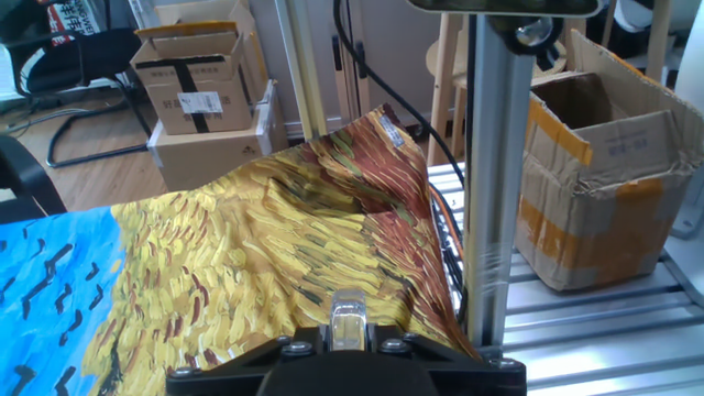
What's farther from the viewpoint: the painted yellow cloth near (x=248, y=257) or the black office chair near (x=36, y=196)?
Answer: the black office chair
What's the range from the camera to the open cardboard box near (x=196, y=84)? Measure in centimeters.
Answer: 162.0 cm
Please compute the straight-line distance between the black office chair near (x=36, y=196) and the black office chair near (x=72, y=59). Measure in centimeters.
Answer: 118.1 cm
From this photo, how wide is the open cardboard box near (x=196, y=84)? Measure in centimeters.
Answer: 30.8 cm
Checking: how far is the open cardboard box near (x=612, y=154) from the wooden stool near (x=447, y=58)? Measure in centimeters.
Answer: 95.7 cm
